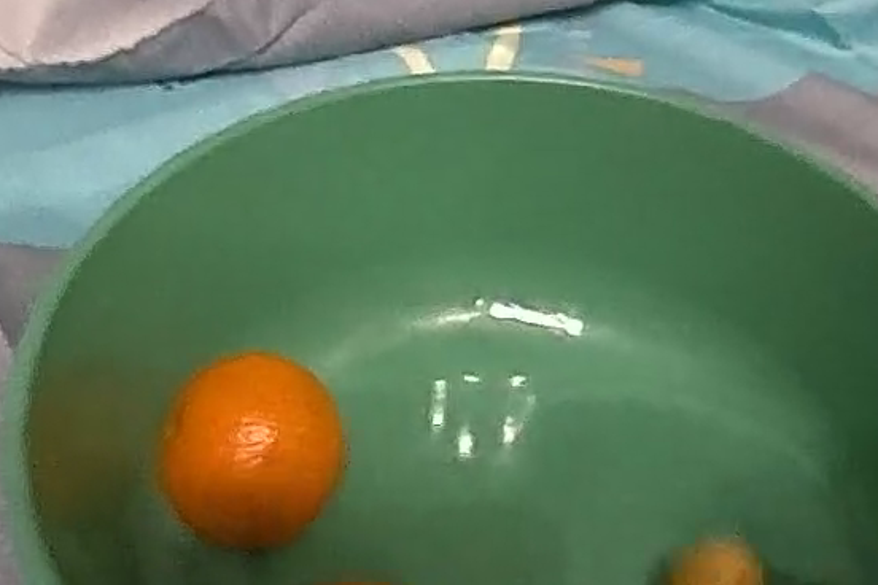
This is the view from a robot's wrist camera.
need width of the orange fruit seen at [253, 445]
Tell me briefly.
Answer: 4 cm
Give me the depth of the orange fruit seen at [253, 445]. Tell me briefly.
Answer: 21 cm or so.
